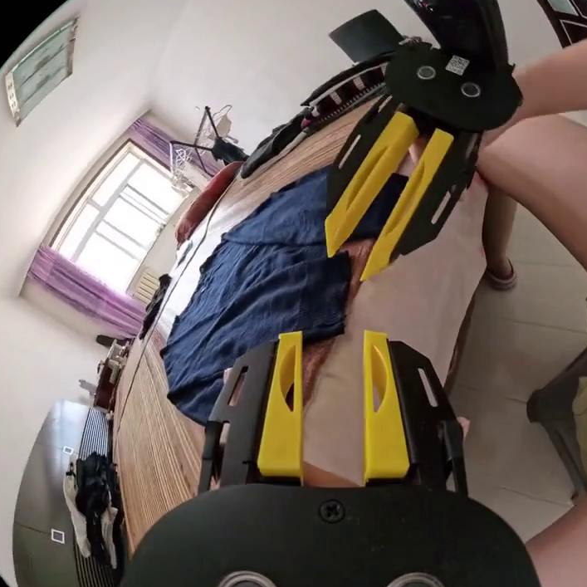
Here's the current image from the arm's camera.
1. What distance is the point at (193,304) from the camera at in cm? A rough figure will do. Write numbers in words.
eighty-five centimetres
2. distance from the point at (188,173) to the point at (193,304) in cm? A rough figure will do. Write numbers in words.
four hundred twenty-six centimetres
3. What is the direct line distance between the point at (444,264) and the point at (227,212) in cm? A rough figure will do. Write numbers in words.
one hundred fourteen centimetres
4. Tell me how far into the scene the point at (259,212) sits, measured from the camera. Report lengths in cm. A rough figure will do. Write numbers in words.
eighty centimetres
5. Please compare the point at (444,264) and the point at (188,173) and say which is nearer to the camera.
the point at (444,264)
